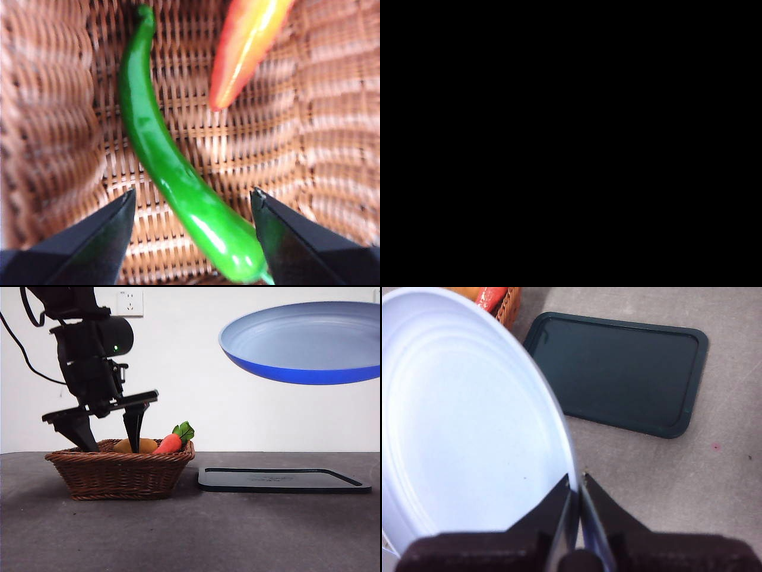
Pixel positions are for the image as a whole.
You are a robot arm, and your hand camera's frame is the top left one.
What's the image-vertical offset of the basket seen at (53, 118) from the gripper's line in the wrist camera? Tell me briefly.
1.5 in up in the tool frame.

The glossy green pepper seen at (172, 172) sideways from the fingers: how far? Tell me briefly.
Just about 0.5 in to the left.

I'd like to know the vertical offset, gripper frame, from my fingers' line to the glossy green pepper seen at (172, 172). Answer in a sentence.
You need 0.2 in up.

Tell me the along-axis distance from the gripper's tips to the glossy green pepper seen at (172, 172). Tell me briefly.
0.6 in forward.

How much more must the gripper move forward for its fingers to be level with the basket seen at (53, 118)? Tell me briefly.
0.3 in ahead.

